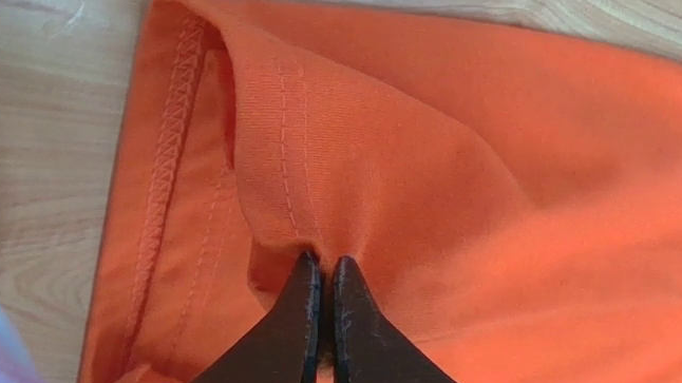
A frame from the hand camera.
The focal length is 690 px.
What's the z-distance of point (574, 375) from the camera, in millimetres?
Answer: about 291 millimetres
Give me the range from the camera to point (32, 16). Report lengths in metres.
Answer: about 0.173 metres
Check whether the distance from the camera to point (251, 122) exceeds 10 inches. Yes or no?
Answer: no
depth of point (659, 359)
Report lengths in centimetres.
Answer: about 30.2 centimetres
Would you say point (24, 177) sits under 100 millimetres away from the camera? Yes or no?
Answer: no
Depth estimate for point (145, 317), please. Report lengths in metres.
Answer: about 0.215 metres
